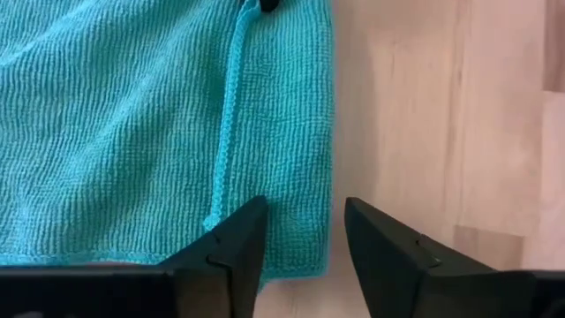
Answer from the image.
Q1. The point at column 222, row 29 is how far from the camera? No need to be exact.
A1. around 12 cm

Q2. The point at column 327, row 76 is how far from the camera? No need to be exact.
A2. around 12 cm

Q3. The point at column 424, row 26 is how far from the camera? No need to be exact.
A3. around 14 cm

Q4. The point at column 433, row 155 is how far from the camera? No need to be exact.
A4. around 13 cm

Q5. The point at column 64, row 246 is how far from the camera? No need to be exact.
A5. around 11 cm

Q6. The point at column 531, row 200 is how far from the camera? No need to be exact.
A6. around 13 cm

